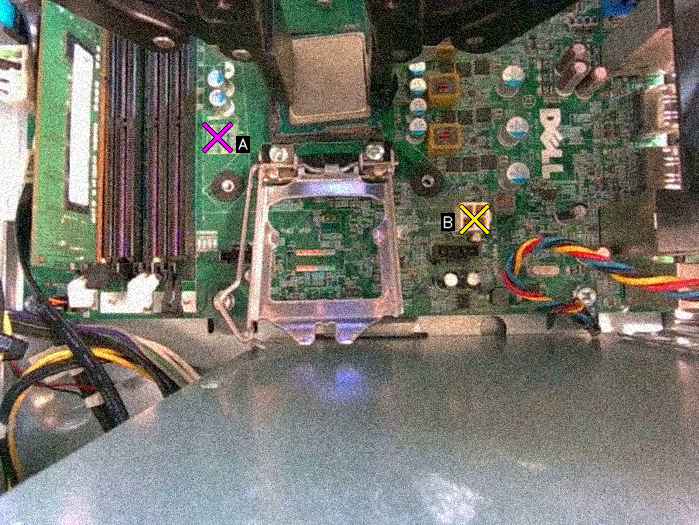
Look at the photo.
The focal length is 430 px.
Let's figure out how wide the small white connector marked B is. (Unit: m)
0.012 metres.
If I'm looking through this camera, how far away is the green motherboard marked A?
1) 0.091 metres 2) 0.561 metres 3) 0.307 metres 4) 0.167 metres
4
